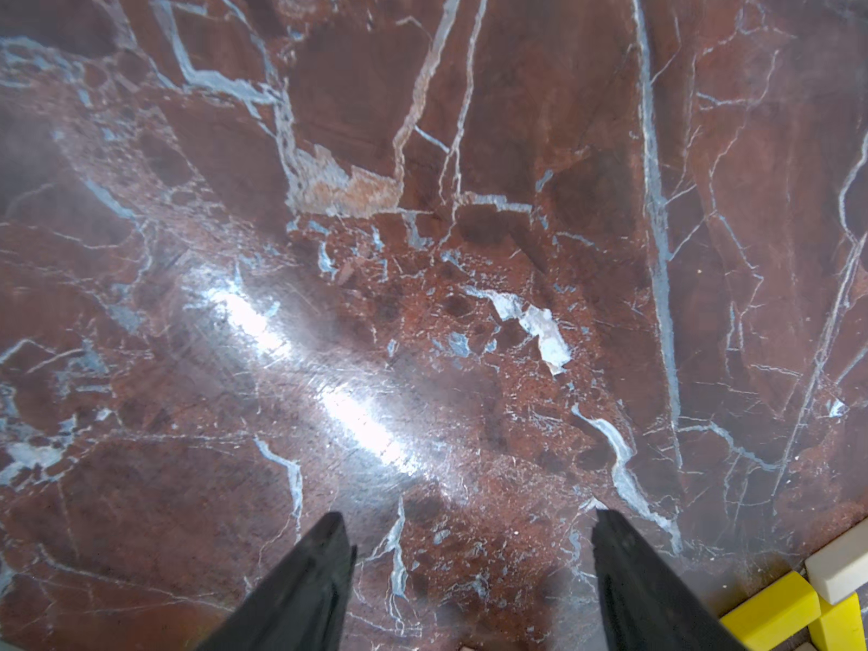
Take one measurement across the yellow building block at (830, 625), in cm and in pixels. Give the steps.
Physical span ≈ 3.7 cm
Edges: (809, 629), (862, 621)
Span in the image = sqrt((862 - 809)^2 + (629 - 621)^2) = 54 px
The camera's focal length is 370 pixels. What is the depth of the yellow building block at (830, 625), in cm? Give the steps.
Distance = focal length * physical span / span in the image = 370 * 3.7 / 54 = 25.4 cm
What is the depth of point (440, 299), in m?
0.14
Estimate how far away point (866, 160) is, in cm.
15.7
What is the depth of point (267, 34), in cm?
10.2
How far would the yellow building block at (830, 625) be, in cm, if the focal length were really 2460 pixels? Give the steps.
Distance = focal length * physical span / span in the image = 2460 * 3.7 / 54 = 168.6 cm
